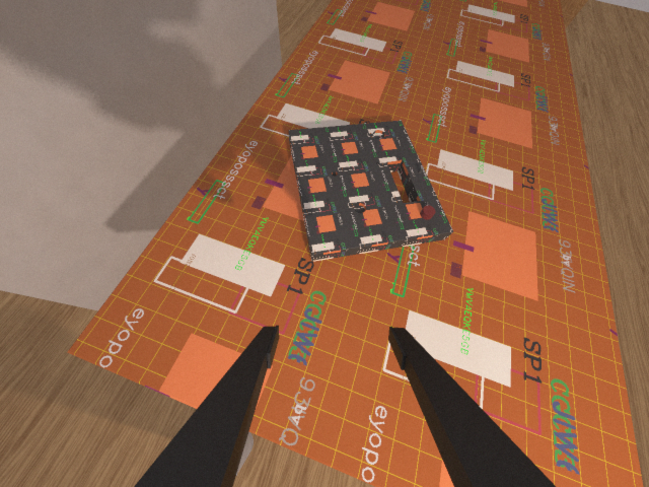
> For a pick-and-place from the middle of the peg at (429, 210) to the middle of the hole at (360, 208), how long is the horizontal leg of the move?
7.6 centimeters
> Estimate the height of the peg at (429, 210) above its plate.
0.8 centimeters
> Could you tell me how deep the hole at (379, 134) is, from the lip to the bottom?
0.5 centimeters
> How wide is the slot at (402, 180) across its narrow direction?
2.2 centimeters
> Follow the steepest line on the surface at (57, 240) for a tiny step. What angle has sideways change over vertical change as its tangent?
0°
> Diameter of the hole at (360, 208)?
1.4 centimeters
